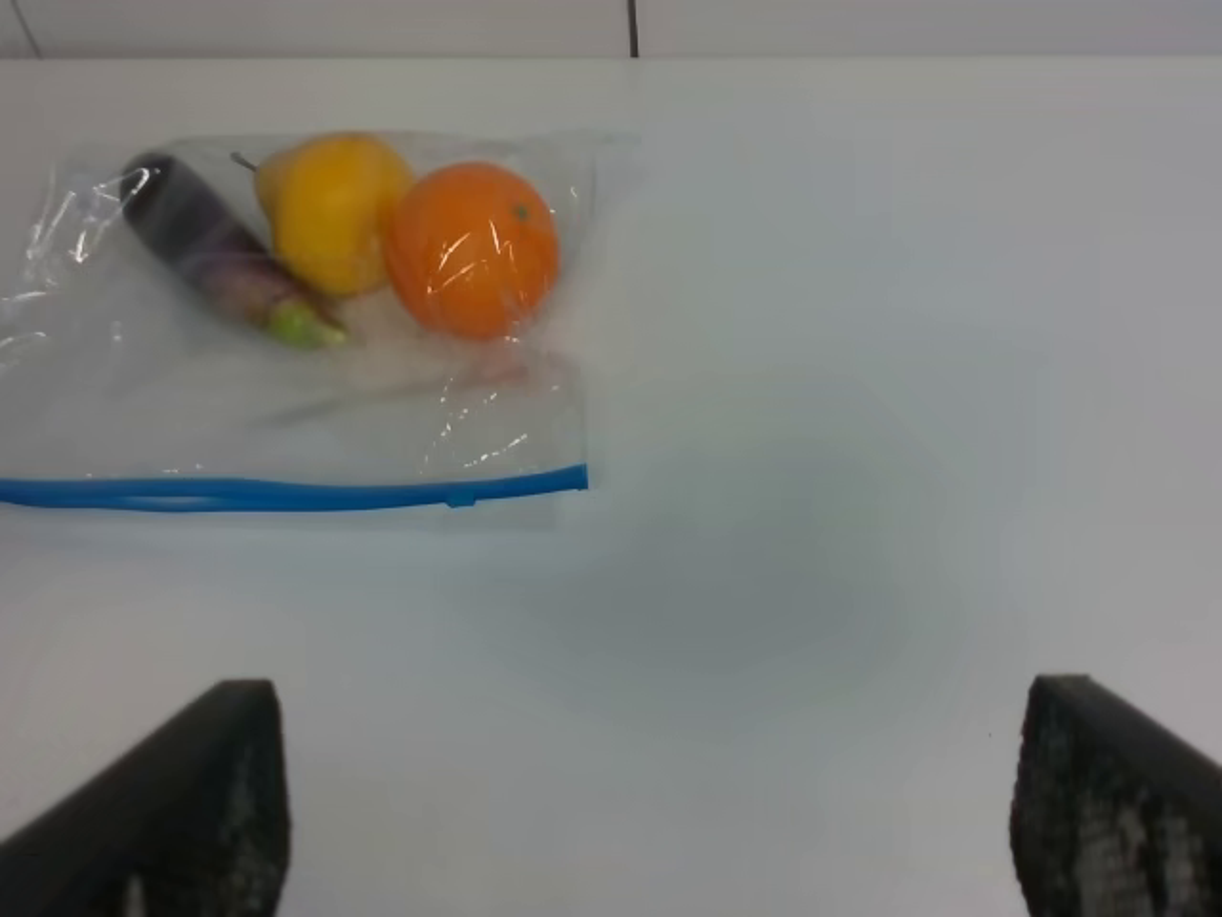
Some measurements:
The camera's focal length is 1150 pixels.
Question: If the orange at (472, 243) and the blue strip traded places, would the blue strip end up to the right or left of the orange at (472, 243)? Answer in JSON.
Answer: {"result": "right"}

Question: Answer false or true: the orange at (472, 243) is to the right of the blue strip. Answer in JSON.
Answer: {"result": "true"}

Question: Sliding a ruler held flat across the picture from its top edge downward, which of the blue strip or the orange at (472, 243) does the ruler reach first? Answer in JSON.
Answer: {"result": "the orange"}

